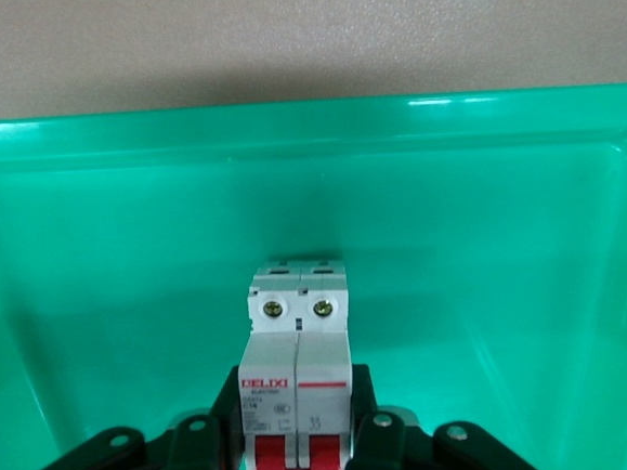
<question>Say the depth of the circuit breaker. Measure in cm.</question>
<answer>~13.6 centimetres.</answer>
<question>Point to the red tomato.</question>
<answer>No red tomato in view, so I can't say.</answer>
<question>Where in the image can you see a green tray?</question>
<answer><520, 190></answer>
